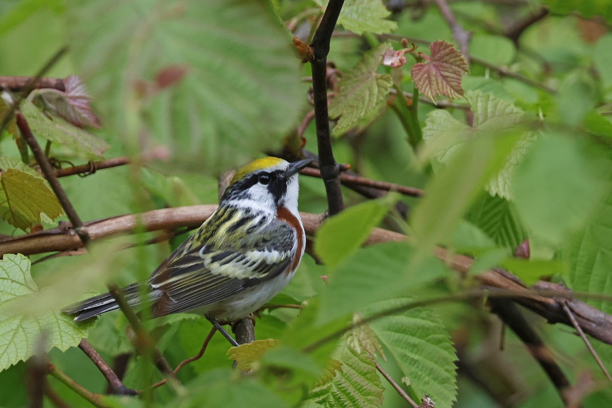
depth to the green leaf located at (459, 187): 30.2 centimetres
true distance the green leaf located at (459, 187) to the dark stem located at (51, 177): 16.0 centimetres
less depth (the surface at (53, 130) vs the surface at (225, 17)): The surface at (225, 17)
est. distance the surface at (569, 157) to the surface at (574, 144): 0.7 centimetres
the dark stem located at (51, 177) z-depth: 34.9 centimetres
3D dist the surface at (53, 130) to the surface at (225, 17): 21.2 centimetres
